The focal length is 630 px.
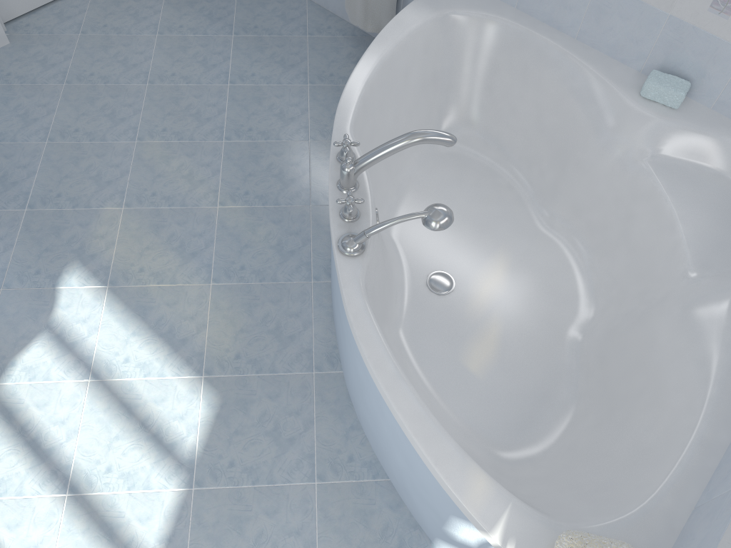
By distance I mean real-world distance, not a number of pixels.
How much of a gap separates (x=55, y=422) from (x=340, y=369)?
83cm

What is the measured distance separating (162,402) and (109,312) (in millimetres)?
369

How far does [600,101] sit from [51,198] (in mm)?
1932

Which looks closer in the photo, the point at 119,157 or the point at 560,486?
the point at 560,486

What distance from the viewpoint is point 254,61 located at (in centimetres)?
274

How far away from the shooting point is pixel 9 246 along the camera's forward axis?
214 centimetres

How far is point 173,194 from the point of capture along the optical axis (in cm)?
230

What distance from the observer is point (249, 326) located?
201 centimetres

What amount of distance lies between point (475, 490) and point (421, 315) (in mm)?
792

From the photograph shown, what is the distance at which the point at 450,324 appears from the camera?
203 cm

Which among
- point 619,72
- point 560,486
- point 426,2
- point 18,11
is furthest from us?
point 18,11

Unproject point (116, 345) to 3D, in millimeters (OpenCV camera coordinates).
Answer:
(-768, 221, 1949)

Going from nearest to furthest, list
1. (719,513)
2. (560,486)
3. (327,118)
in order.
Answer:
(719,513)
(560,486)
(327,118)

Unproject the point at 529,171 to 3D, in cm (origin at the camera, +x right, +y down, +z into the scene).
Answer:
(61, -38, 236)

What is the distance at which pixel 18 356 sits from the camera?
1912 millimetres

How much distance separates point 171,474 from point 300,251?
83 cm

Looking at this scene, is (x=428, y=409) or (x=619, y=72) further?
(x=619, y=72)

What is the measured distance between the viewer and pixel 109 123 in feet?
8.16

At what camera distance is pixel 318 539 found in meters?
1.67

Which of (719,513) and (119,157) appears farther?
(119,157)

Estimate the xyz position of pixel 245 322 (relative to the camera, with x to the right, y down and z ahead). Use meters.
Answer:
(-0.38, 0.15, 2.02)

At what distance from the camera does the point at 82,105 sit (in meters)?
2.53

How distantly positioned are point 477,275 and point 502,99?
714mm
